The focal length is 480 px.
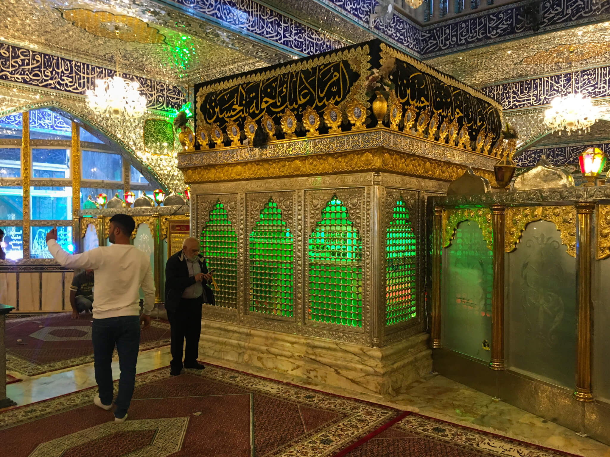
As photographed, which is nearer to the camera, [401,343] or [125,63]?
[401,343]

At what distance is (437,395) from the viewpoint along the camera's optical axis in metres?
3.17

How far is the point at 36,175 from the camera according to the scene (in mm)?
7707

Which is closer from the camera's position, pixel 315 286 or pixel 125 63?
pixel 315 286

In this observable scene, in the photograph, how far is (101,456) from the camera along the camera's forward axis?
231 cm

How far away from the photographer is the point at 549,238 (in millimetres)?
2811

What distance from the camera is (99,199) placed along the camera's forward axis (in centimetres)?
738

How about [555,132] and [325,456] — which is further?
[555,132]

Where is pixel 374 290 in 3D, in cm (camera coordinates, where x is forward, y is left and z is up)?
(326, -47, -42)

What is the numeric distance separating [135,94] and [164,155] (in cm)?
131

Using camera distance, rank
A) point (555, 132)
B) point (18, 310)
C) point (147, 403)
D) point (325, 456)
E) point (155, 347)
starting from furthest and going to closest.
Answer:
point (555, 132) → point (18, 310) → point (155, 347) → point (147, 403) → point (325, 456)

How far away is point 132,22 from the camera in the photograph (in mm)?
6086

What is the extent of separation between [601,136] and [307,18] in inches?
320

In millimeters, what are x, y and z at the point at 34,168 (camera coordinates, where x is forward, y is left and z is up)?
(7711, 4333, 957)

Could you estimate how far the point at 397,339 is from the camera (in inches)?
135

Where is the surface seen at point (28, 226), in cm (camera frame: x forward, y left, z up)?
(751, 431, 3)

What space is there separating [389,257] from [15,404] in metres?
2.61

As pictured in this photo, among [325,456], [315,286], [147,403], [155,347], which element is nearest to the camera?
[325,456]

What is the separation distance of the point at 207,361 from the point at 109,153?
584cm

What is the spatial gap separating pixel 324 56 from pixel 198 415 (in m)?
2.53

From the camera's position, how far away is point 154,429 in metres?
2.62

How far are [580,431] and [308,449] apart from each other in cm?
146

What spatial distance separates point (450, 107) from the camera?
3.81 metres
